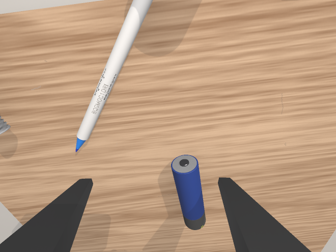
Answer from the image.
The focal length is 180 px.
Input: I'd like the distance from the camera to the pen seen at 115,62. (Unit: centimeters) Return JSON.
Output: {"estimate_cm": 8.9}
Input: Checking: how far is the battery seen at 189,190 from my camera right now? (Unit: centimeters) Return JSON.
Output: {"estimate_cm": 12.1}
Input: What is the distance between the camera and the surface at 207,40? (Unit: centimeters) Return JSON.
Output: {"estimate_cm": 9.1}
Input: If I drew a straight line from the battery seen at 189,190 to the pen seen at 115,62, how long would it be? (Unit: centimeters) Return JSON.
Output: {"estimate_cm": 9.0}
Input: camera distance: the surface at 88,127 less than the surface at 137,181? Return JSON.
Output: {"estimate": true}
